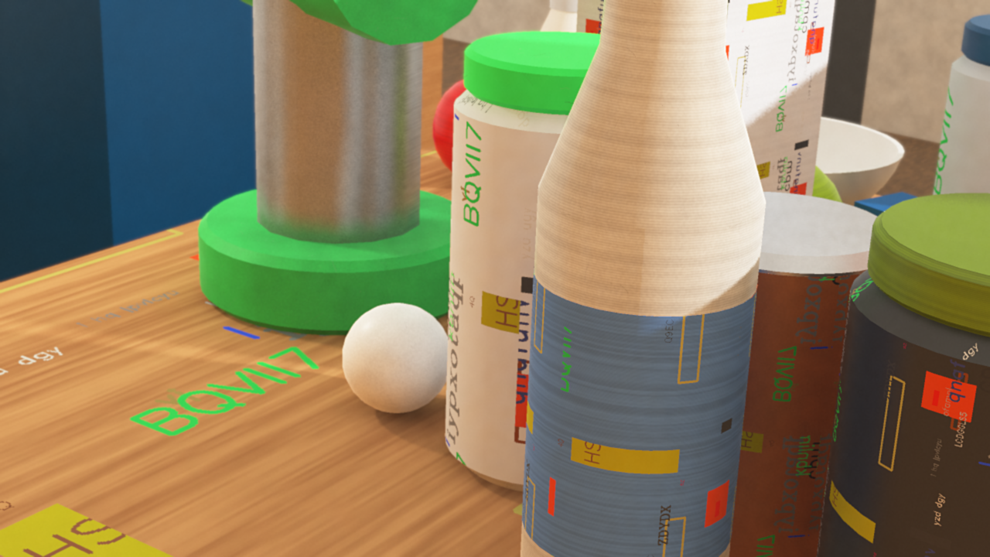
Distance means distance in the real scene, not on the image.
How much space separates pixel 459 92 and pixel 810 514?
0.452 metres

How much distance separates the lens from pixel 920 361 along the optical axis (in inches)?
13.80

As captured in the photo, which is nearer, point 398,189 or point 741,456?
point 741,456

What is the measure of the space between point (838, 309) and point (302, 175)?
29.2 centimetres

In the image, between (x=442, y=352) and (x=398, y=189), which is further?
(x=398, y=189)

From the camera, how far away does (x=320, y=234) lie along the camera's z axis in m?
0.658

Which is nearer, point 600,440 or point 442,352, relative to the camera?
point 600,440

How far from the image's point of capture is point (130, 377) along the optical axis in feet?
1.964

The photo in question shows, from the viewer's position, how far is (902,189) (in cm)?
402.9

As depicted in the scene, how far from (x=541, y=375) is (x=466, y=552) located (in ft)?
0.360

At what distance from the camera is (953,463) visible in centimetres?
35.1

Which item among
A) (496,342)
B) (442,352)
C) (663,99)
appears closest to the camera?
(663,99)

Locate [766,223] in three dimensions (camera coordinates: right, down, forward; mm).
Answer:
(85, -17, 458)

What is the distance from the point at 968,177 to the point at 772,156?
10.9 centimetres

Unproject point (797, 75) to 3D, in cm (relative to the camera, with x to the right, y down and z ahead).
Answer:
(11.7, -7.9, 56.7)

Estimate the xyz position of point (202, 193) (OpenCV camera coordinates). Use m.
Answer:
(-0.462, -0.134, 2.309)

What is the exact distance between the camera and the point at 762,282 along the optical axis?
1.410 ft

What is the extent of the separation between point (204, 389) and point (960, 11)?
4176 mm

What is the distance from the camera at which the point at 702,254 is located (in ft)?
1.191

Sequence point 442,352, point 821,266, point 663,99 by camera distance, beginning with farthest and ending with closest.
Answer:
point 442,352 → point 821,266 → point 663,99

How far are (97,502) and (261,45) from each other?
234 mm

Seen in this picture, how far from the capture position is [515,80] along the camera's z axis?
0.468 meters

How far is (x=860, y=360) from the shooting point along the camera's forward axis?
14.60 inches
